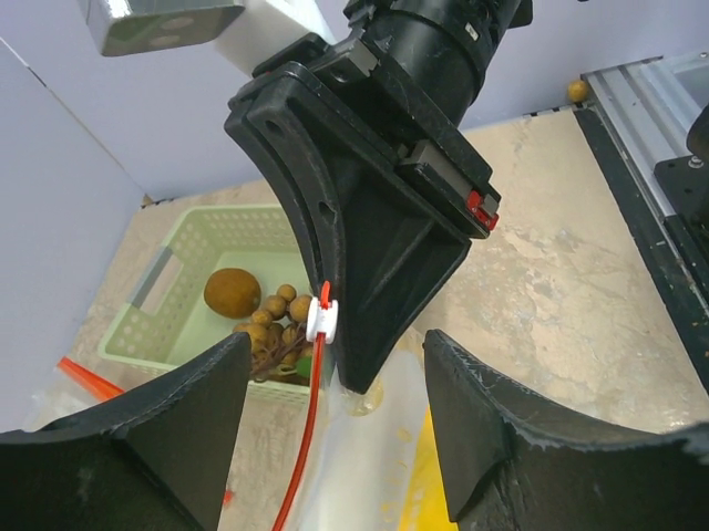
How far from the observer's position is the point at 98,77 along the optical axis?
60.6cm

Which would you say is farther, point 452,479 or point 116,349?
point 116,349

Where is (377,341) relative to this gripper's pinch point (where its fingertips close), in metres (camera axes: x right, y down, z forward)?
(0.015, 0.006, 0.035)

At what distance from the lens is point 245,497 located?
1.278ft

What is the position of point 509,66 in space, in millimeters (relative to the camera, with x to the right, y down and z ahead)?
(201, -274, 578)

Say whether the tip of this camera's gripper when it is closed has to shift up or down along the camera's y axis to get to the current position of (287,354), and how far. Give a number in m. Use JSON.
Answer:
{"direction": "down", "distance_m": 0.051}

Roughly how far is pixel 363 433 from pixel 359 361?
0.097ft

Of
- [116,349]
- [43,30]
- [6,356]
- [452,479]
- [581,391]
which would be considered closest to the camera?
[452,479]

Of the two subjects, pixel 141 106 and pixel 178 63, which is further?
pixel 141 106

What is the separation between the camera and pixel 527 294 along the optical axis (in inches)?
16.88

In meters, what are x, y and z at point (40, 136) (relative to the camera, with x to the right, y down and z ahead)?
(-0.451, -0.187, 0.600)

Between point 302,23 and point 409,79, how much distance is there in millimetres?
38

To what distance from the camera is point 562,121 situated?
1.854 feet

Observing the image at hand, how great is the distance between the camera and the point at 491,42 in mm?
174

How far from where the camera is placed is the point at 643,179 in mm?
467

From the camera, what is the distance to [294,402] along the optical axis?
0.402m

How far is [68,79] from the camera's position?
2.002 feet

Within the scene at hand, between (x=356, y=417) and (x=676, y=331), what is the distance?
33.2 cm

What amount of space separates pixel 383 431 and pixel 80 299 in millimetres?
600

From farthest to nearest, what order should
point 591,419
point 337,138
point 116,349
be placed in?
point 116,349 > point 337,138 > point 591,419

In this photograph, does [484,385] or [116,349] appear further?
[116,349]

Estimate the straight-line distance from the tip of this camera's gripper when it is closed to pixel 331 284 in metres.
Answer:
0.027

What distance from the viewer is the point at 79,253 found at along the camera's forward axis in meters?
0.627

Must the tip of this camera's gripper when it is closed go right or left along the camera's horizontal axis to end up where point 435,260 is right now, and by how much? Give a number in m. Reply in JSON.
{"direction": "right", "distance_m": 0.041}

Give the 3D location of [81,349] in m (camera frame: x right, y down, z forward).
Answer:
(-0.375, 0.107, 0.574)

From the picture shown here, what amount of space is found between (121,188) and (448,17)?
0.720 metres

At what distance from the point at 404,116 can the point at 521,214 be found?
38.5cm
